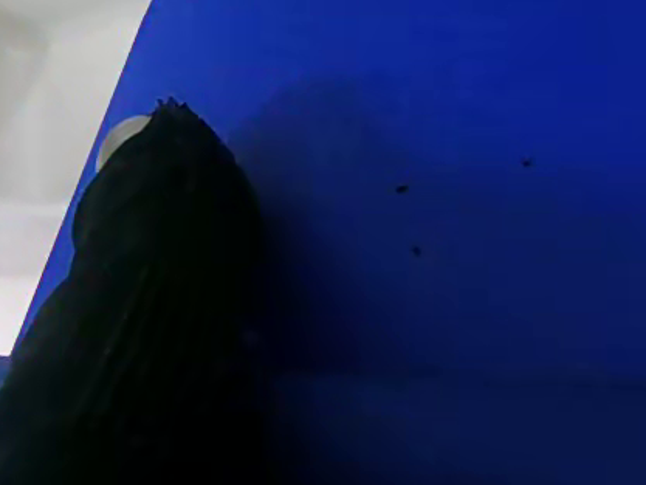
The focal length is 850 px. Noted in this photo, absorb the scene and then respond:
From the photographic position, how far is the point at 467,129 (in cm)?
10.1

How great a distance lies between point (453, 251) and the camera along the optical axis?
93mm

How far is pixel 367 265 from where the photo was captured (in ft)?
0.325

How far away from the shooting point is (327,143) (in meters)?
0.113

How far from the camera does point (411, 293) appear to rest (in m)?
0.094

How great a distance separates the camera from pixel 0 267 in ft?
2.273

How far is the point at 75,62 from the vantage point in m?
0.199
